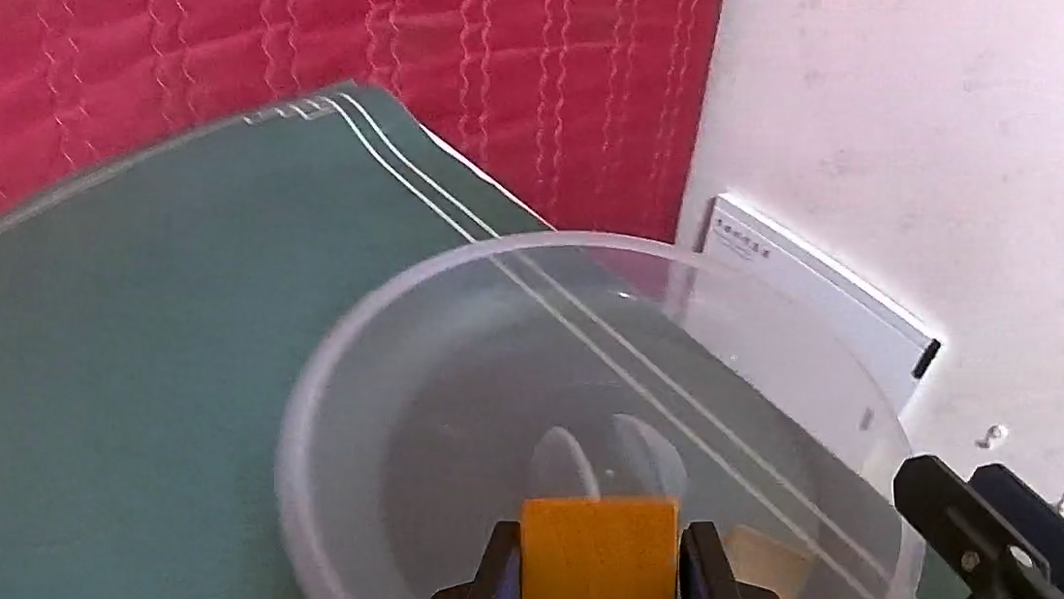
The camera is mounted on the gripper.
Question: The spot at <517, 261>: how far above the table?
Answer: 27 mm

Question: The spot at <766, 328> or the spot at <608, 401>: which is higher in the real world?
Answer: The spot at <766, 328>

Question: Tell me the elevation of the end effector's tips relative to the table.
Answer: 66 mm

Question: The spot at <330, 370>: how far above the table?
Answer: 34 mm

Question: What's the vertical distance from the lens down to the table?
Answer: 184 mm

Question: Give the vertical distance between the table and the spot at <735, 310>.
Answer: 20 mm

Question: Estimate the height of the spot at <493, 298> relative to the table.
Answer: 17 mm

